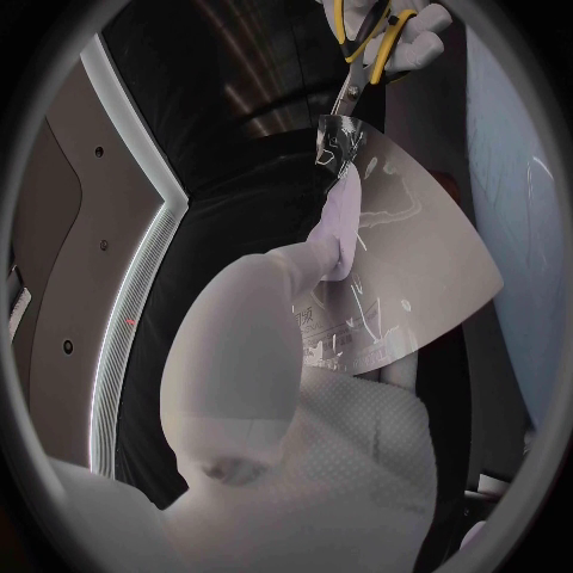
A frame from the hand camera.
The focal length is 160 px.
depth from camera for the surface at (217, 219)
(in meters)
0.982
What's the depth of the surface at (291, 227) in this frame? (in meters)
0.813
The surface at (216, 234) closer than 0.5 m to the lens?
no
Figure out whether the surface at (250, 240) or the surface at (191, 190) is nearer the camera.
surface at (250, 240)
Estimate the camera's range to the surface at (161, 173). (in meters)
0.841
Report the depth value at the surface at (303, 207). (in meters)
0.842
